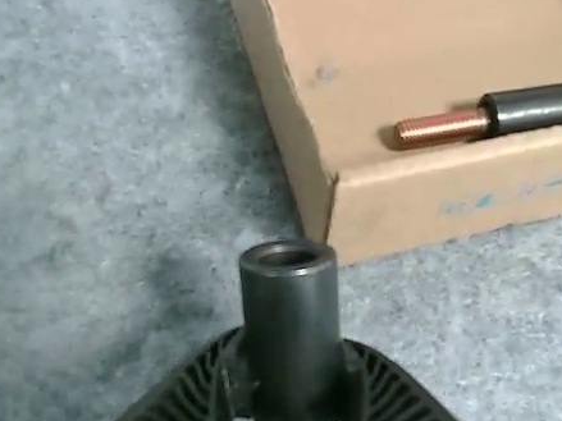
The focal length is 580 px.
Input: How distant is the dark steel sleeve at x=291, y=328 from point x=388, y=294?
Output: About 71mm.
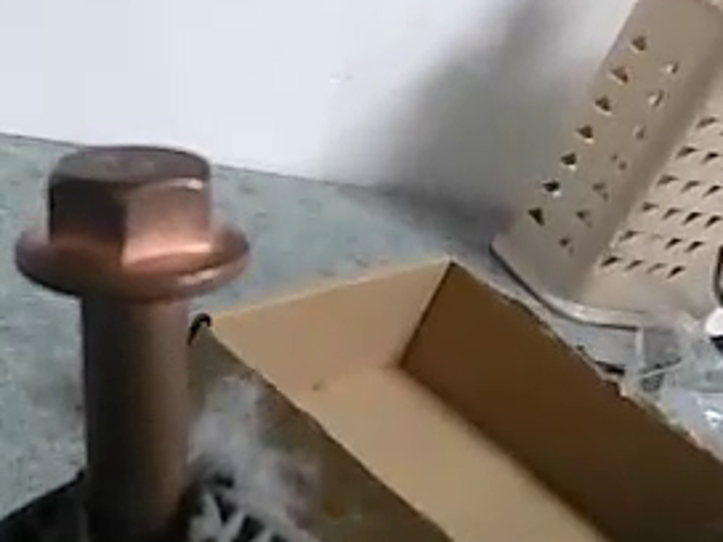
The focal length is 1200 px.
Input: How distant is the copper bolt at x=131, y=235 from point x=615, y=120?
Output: About 554mm.
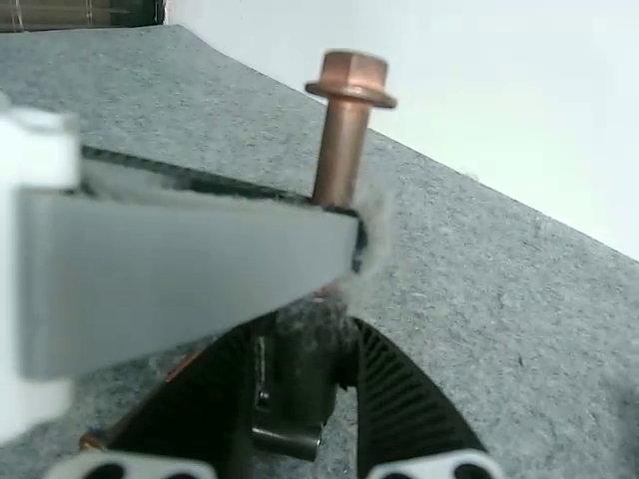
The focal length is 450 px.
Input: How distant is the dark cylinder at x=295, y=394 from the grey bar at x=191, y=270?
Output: About 63mm.
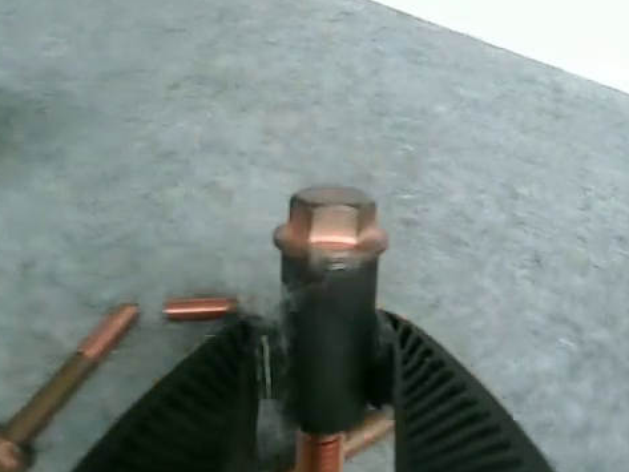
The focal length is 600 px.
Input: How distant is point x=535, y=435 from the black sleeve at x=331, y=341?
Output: About 134mm.
